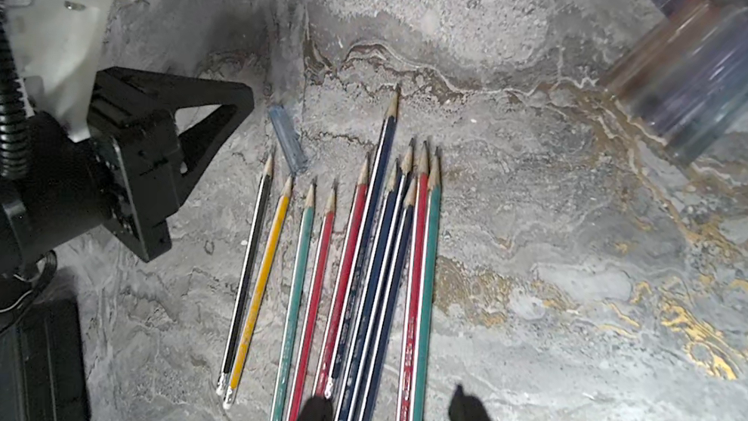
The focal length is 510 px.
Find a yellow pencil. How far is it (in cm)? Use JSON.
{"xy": [284, 200], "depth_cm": 33.5}
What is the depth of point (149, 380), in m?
0.465
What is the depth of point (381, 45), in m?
0.283
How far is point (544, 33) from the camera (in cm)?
22.3
